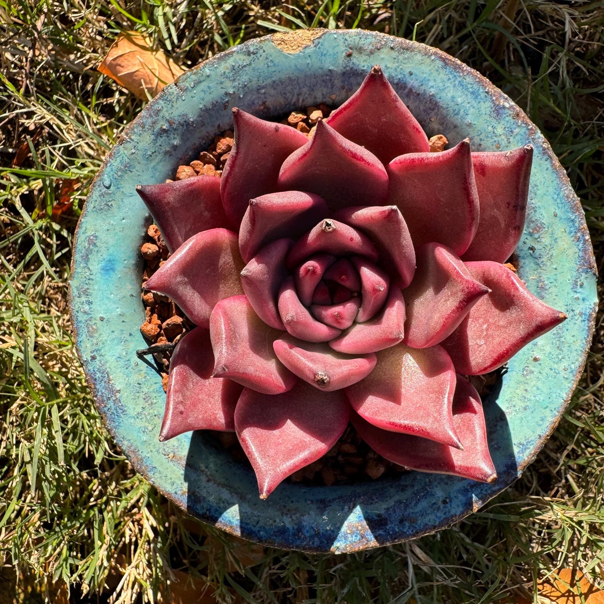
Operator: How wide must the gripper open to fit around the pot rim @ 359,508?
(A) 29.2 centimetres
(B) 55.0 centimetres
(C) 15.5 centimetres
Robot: C
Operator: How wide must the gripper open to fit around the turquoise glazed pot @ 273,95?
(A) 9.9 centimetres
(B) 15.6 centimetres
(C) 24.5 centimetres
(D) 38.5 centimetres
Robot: B
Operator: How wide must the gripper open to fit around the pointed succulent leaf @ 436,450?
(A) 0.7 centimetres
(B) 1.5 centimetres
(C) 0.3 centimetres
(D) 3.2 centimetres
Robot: D
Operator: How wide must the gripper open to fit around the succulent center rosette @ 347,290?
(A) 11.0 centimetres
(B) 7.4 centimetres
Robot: A
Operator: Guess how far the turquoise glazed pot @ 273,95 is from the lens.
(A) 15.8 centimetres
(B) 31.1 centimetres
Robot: B
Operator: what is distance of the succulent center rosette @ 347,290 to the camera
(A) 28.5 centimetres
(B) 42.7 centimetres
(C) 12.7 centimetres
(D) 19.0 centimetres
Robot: A
